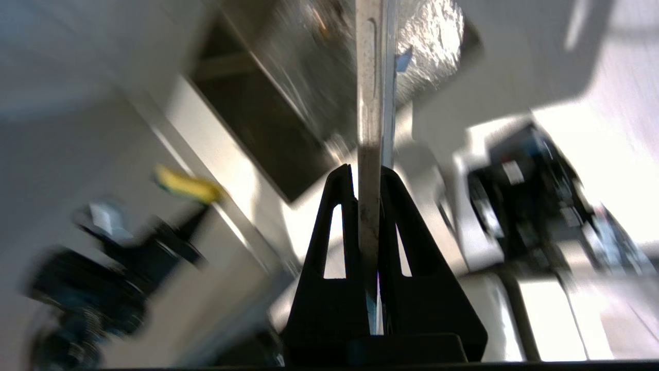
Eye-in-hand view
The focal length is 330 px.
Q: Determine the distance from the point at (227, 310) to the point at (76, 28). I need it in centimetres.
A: 64.5
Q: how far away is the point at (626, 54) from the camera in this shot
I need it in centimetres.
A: 32.3
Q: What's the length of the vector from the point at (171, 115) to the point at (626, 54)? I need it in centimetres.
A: 88.0
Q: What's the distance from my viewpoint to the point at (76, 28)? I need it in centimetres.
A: 59.8
